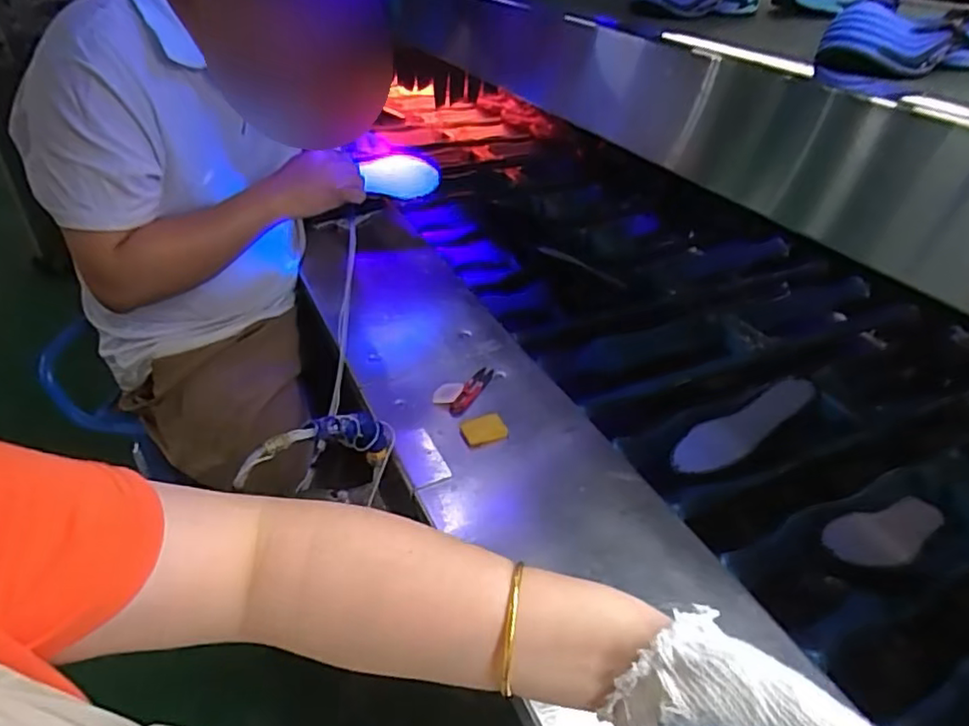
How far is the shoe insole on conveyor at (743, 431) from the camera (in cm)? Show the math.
Opposite edges: (672, 467), (815, 392)
Actual size ≈ 20.5 cm
Size in pixels = √((815 - 672)² + (467 - 392)²) = 161 px
Focal length ≈ 610 px
Depth = focal length · actual size / size in pixels = 610 · 20.5 / 161 = 77.7 cm
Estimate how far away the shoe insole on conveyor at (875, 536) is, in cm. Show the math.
Opposite edges: (827, 548), (943, 515)
Actual size ≈ 12.1 cm
Size in pixels = √((943 - 827)² + (548 - 515)²) = 121 px
Depth = focal length · actual size / size in pixels = 610 · 12.1 / 121 = 61.0 cm
